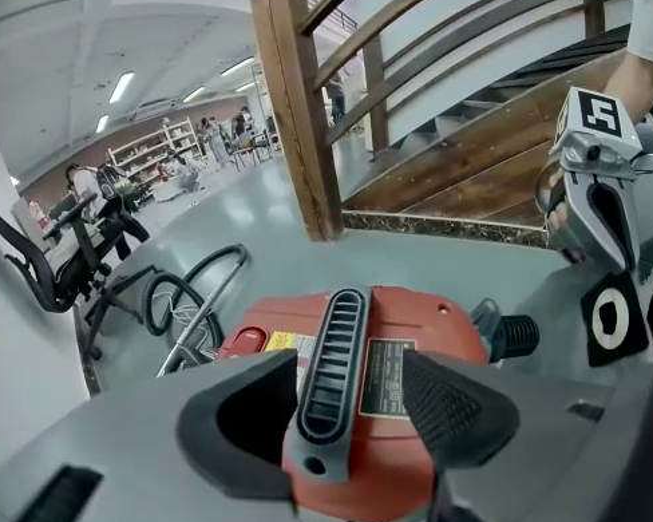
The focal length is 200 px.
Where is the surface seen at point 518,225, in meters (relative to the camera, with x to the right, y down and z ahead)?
(0.838, -0.153, 0.652)

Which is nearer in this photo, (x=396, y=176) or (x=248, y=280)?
(x=396, y=176)

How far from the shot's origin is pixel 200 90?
450.3 cm

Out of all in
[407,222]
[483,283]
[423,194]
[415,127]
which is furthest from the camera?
[415,127]

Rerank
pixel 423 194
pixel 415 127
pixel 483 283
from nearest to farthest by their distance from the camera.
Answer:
pixel 483 283 < pixel 423 194 < pixel 415 127

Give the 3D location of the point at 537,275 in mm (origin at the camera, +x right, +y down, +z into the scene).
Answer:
(835, 64, 558)

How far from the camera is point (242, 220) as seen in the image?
1515mm

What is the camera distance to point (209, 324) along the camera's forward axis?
0.767 m

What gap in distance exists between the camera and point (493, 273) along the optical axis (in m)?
0.639

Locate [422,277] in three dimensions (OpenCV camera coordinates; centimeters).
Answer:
(36.8, 6.7, 72.5)

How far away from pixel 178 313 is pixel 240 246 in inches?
18.59

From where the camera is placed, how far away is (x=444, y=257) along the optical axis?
77.1 cm

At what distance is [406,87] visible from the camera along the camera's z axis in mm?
1389

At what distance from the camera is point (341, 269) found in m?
0.859

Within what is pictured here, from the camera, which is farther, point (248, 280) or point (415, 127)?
point (415, 127)

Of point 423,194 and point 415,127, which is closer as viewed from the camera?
point 423,194

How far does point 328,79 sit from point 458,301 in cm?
93.0

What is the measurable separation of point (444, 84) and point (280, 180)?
1.923 m

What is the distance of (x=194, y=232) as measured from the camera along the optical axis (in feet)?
5.169

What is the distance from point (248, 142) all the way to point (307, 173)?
177.17 inches

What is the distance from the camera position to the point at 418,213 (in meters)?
0.867

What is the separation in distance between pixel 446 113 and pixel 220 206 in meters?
2.311

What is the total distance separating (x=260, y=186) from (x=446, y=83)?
2108 mm
